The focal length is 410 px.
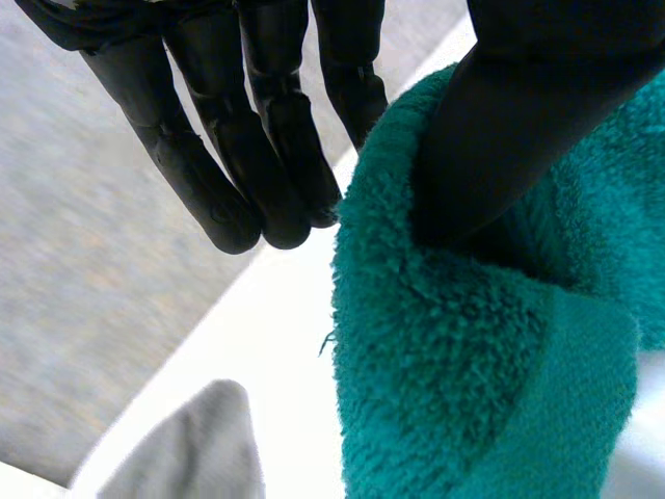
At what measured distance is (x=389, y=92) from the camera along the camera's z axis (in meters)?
0.694

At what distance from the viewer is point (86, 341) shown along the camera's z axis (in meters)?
0.553

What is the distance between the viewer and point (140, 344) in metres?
0.585

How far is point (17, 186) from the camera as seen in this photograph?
0.487 m

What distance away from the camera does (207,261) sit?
0.604m

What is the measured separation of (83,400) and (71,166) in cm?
32.0

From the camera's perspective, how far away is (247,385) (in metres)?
0.400

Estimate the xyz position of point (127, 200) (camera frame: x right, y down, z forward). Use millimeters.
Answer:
(-275, -70, 541)

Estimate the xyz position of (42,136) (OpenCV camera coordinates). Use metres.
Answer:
(-0.353, -0.141, 0.489)

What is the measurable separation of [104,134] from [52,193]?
0.320 ft

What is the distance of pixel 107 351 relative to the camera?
568mm

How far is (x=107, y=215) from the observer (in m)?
0.534

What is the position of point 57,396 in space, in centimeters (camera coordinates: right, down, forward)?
(-37.5, 19.5, 54.9)

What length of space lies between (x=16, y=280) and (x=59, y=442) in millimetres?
235

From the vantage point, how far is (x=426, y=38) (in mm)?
707

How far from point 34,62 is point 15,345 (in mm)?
348

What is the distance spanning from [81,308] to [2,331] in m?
0.089

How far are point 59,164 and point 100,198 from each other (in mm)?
58
